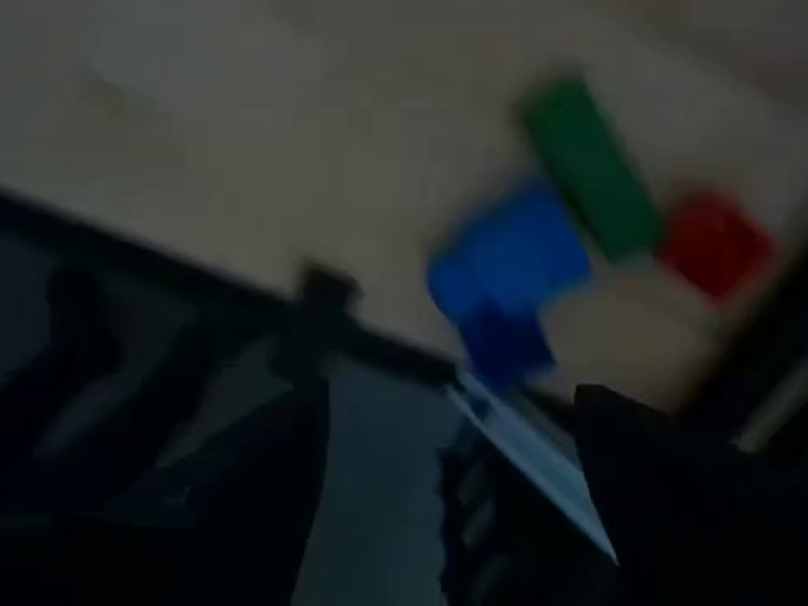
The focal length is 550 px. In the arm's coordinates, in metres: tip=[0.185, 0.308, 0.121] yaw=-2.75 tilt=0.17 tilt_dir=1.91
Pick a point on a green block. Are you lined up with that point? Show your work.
Green block: at (571, 133)
Going straight down, the gripper lands at: (436, 192)
Offset right in the picture ≈ 0.047 m
Offset up in the picture ≈ 0.026 m
Picture right, in the arm's axes = (cos(yaw), sin(yaw)) = (cos(-2.75), sin(-2.75)) = (-0.924, -0.382)
Picture up, in the arm's axes = (-sin(yaw), cos(yaw)) = (0.382, -0.924)
Move = offset right × picture right + offset up × picture up = 0.047 × (-0.924, -0.382) + 0.026 × (0.382, -0.924) = (-0.033, -0.042) m
Goal = tip + move = (0.185, 0.308) + (-0.033, -0.042) = (0.152, 0.266) m
Distance to move = √((-0.033)² + (-0.042)²) = 0.053 m
Lined up (within 0.02 m)? 0.053 ≥ 0.02, so no
